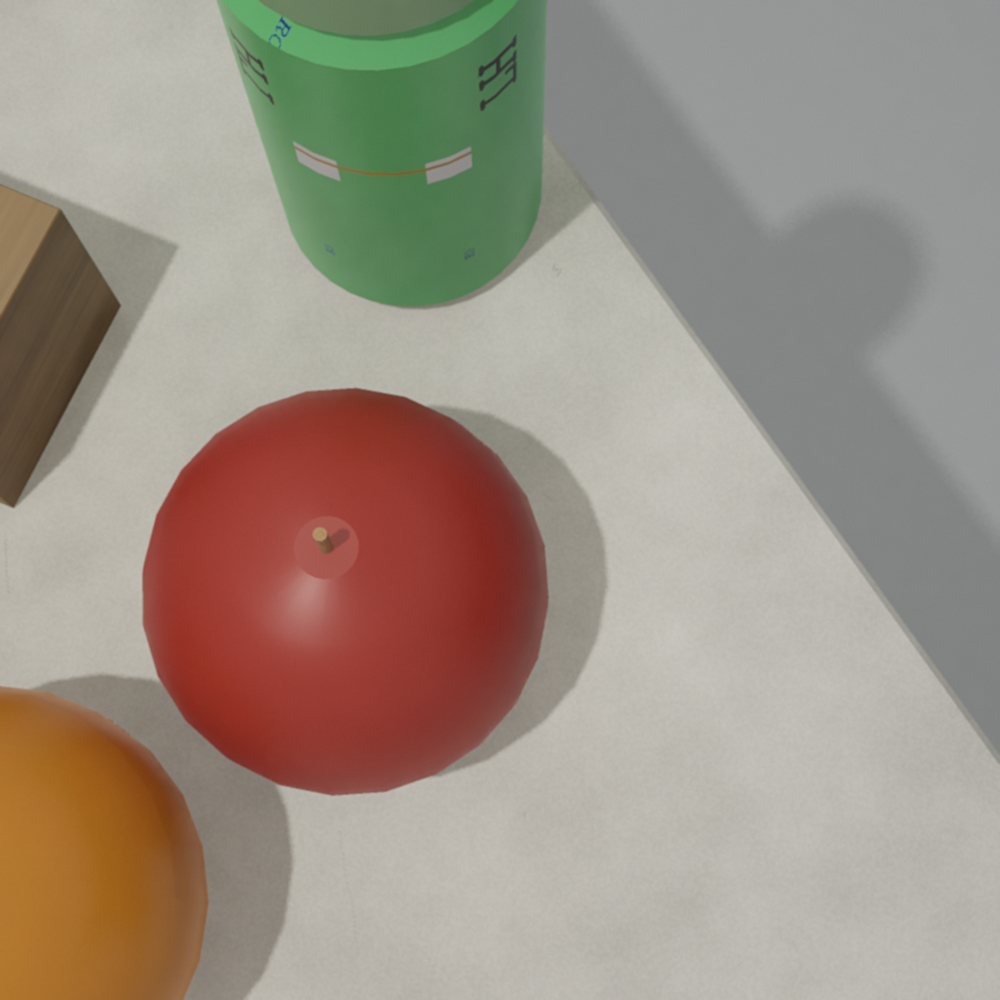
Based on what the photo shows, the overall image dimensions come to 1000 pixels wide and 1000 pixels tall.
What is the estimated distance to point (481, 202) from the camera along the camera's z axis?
348mm

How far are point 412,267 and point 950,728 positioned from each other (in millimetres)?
156

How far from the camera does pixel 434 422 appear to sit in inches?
12.80

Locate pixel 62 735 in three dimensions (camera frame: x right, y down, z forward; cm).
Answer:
(-8.1, 4.3, 31.0)

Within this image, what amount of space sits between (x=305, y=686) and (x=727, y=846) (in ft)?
0.36

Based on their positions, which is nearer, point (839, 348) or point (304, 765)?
point (304, 765)

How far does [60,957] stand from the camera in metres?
0.29

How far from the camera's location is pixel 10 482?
0.38 meters

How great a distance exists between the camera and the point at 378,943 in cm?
35.9

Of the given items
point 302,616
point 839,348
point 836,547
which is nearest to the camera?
point 302,616

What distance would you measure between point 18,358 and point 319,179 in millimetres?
77

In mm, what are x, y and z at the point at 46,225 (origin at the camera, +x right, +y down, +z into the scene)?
(-93, -56, 343)

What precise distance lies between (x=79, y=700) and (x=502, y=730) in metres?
0.09

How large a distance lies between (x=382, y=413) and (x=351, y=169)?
0.155ft

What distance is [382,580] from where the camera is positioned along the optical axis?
0.994ft

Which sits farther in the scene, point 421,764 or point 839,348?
point 839,348

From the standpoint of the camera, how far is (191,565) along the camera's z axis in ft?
1.02

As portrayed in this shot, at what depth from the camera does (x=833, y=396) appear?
1046 mm

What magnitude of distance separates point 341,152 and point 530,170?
0.189 feet

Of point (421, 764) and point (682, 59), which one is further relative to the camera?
point (682, 59)

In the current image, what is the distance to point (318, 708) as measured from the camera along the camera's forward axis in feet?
1.00

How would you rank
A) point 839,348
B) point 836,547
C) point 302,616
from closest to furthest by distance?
point 302,616
point 836,547
point 839,348

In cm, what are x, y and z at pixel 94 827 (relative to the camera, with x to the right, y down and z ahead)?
(-7.2, 5.8, 29.9)
